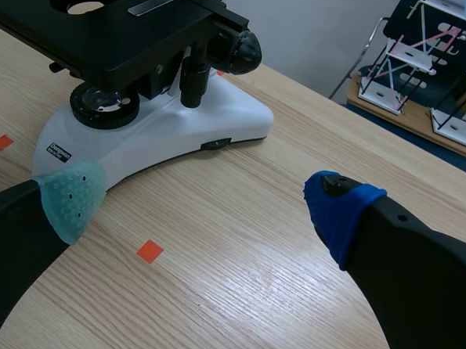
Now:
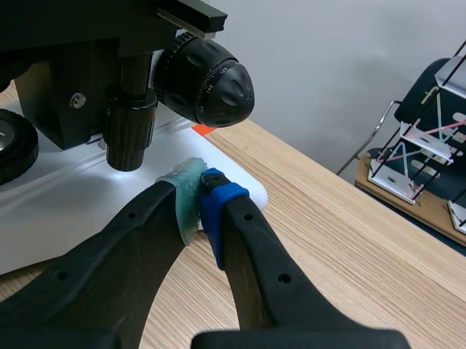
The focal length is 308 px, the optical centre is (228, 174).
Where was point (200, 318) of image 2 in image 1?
[241, 191]
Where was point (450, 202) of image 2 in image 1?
[433, 109]
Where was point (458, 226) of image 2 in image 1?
[437, 129]
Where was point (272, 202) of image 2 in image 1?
[275, 120]
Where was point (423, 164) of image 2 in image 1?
[409, 76]
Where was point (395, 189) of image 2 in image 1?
[382, 103]
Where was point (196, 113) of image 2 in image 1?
[227, 67]
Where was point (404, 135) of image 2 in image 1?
[389, 52]
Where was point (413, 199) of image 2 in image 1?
[399, 110]
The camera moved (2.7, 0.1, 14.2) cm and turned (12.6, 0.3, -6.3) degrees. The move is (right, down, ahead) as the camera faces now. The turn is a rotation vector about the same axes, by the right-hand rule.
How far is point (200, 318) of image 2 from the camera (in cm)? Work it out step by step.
In image 1: (241, 191)
Lens distortion: small
Without the rotation = (241, 191) rotated by (-12.6, -0.3, 6.3) degrees = (234, 262)
Shift in y = 262 - 318 = -56 px
Pixels from centre = 262 - 174 = 88 px
Depth = (focal length * move down - pixels from centre * move ahead) / shift = (308 * 0.1 - 88 * 14.2) / (-56) = (30.8 - 1249.6) / (-56) = -1218.8 / (-56) = 21.8 cm
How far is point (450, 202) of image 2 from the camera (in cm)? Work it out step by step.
In image 1: (433, 109)
Lens distortion: too large to triangulate
Depth: about 97.0 cm
